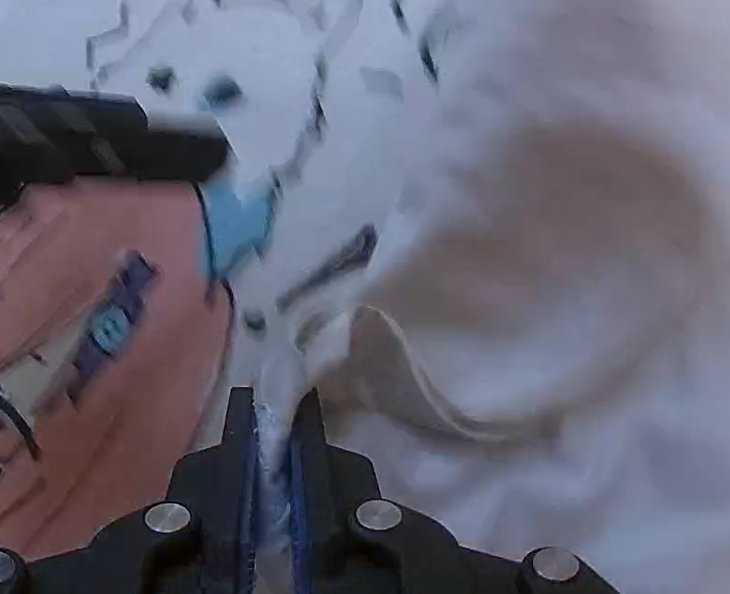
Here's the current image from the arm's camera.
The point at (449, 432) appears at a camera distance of 5.2 in.
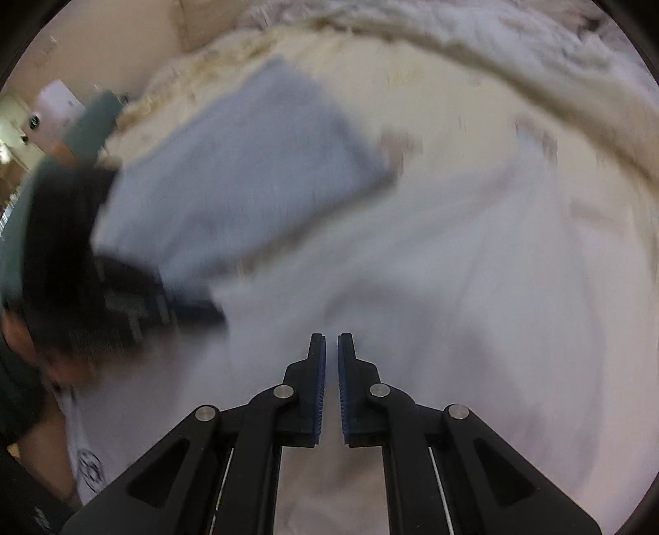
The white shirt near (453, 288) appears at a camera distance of 4.9 in.
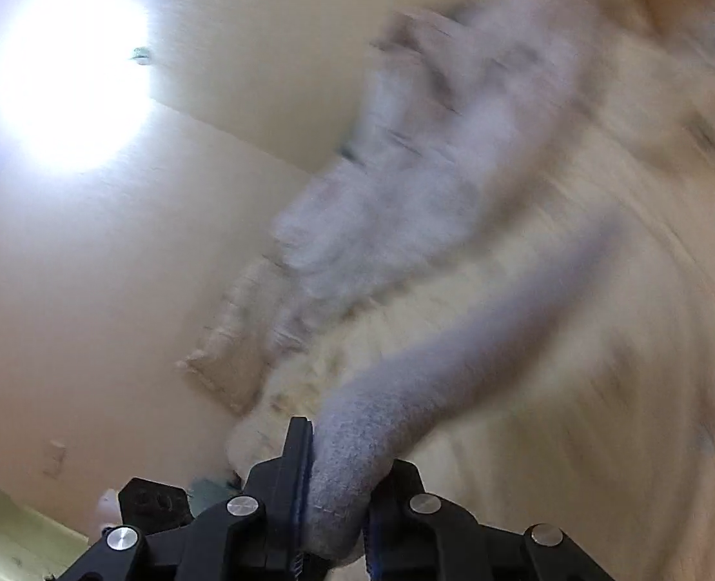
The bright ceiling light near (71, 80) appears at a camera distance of 57.6 in.
